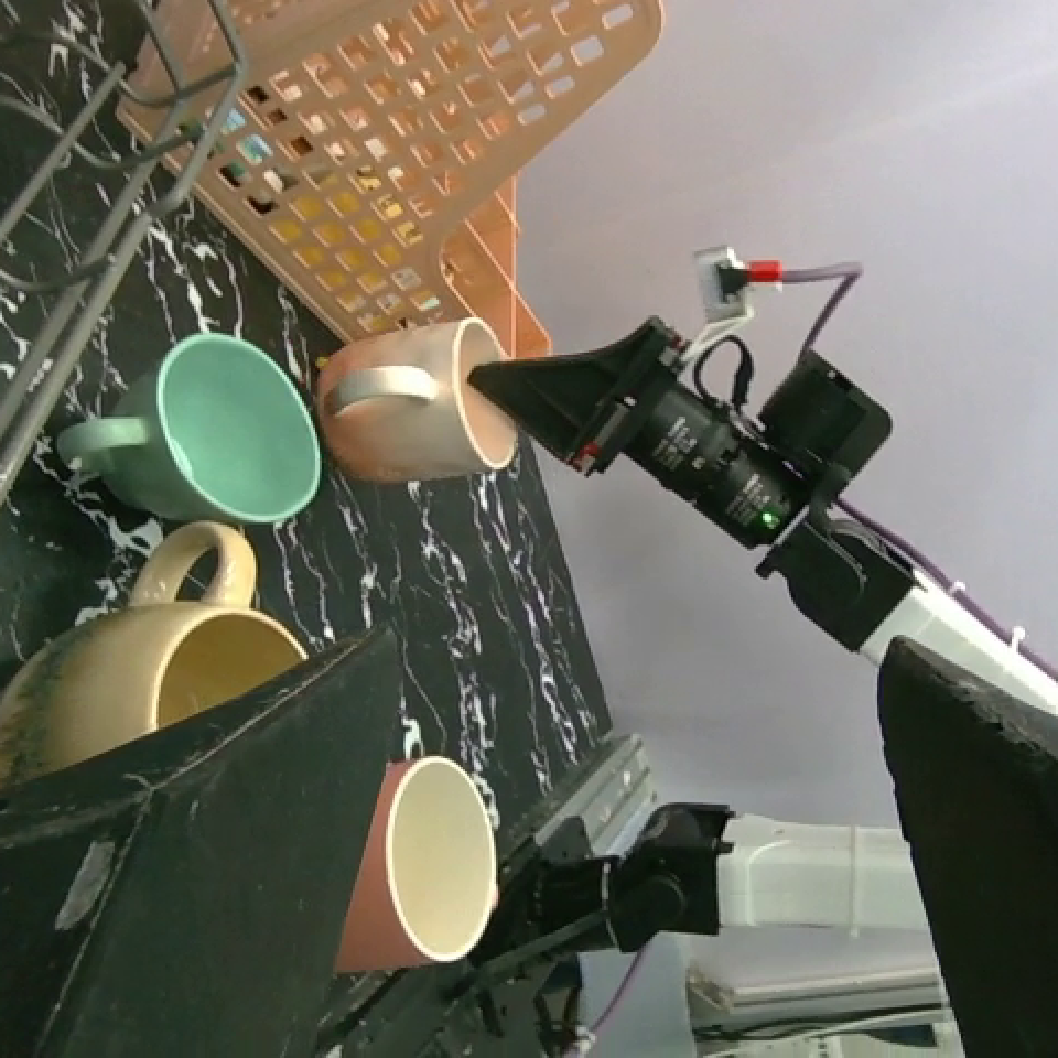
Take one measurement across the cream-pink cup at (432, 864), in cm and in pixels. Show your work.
Real size ≈ 8.3 cm
Opposite edges: (405, 966), (458, 767)
Apparent size = √((458 − 405)² + (966 − 767)²) = 206 px
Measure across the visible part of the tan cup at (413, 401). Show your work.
Real size ≈ 8.4 cm
Opposite edges: (402, 331), (427, 479)
Apparent size = √((427 − 402)² + (479 − 331)²) = 150 px
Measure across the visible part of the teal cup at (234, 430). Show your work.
Real size ≈ 9.2 cm
Opposite edges: (136, 505), (294, 385)
Apparent size = √((294 − 136)² + (505 − 385)²) = 198 px
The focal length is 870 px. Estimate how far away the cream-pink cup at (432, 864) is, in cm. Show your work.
Depth = focal length × real size / apparent size = 870 × 8.3 / 206 = 35.1 cm
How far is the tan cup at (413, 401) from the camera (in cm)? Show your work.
Depth = focal length × real size / apparent size = 870 × 8.4 / 150 = 48.7 cm
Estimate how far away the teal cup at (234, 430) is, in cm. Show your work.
Depth = focal length × real size / apparent size = 870 × 9.2 / 198 = 40.4 cm
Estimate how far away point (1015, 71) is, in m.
0.743
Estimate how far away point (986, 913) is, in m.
0.099
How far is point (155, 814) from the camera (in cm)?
7.6
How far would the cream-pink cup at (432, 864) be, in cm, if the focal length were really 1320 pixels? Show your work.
Depth = focal length × real size / apparent size = 1320 × 8.3 / 206 = 53.2 cm
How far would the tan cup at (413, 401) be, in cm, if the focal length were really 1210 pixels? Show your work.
Depth = focal length × real size / apparent size = 1210 × 8.4 / 150 = 67.8 cm
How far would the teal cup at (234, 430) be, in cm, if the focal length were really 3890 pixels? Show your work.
Depth = focal length × real size / apparent size = 3890 × 9.2 / 198 = 180.7 cm
